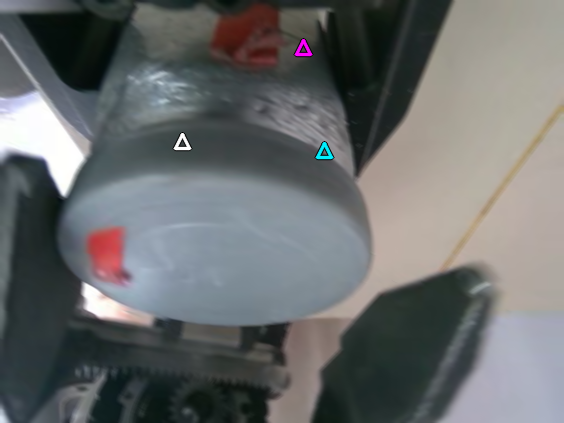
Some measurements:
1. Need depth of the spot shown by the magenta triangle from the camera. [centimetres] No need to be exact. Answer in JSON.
{"result_cm": 6}
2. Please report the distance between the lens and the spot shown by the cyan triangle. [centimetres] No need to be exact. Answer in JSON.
{"result_cm": 5}
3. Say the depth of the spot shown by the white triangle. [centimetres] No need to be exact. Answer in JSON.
{"result_cm": 5}
